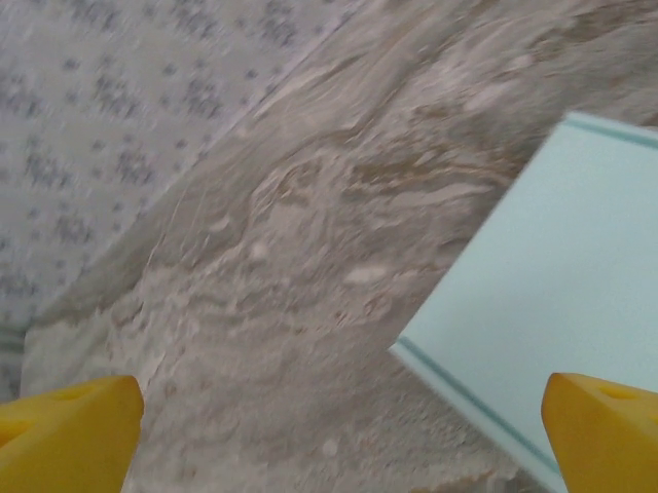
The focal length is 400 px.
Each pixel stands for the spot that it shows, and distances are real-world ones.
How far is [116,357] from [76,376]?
0.222ft

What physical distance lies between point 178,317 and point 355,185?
0.678 ft

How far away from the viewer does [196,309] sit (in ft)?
1.203

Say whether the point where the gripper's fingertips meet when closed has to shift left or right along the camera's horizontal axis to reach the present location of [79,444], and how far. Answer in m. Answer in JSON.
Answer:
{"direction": "left", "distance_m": 0.048}

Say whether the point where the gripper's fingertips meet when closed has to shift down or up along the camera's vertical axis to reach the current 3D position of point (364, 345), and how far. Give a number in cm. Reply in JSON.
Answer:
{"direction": "down", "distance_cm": 3.0}

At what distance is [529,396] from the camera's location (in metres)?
0.167

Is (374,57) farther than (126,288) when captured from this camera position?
No

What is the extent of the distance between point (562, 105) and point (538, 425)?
20.0 cm

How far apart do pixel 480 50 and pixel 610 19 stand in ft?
0.273

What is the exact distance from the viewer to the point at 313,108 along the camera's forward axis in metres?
0.393

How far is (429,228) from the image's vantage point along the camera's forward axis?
10.80 inches

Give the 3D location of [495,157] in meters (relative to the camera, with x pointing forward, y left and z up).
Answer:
(0.268, -0.107, 0.060)

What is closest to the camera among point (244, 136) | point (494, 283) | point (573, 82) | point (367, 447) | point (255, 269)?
point (494, 283)

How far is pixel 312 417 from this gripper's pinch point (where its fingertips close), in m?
0.189

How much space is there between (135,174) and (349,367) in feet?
1.190

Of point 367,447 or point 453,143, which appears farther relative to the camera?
point 453,143

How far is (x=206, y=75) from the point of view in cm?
43.1

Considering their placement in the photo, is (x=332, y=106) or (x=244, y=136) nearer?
(x=332, y=106)

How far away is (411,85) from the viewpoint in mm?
335

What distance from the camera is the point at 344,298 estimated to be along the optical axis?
0.288 m

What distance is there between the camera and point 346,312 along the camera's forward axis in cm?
28.2

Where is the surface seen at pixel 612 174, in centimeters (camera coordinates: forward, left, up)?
(18.4, -12.8, 3.4)

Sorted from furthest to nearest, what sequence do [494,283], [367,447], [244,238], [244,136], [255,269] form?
[244,136] → [244,238] → [255,269] → [367,447] → [494,283]

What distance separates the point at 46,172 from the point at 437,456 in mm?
467

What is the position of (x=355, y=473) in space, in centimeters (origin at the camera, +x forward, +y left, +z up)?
(23.6, -1.2, -13.4)

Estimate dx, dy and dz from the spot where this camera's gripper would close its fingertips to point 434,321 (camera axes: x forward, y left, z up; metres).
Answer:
(0.110, -0.049, -0.003)

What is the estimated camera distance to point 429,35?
1.141 ft
